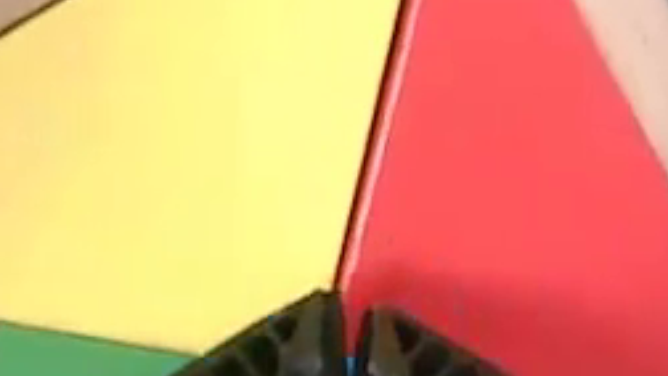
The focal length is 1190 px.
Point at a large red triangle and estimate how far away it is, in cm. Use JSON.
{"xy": [550, 279], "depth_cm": 14.2}
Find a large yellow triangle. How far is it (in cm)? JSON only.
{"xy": [128, 149], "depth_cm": 13.1}
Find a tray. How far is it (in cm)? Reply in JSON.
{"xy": [629, 41], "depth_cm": 14.1}
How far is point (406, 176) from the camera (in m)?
0.14
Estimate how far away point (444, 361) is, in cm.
12.0
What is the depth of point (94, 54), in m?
0.13
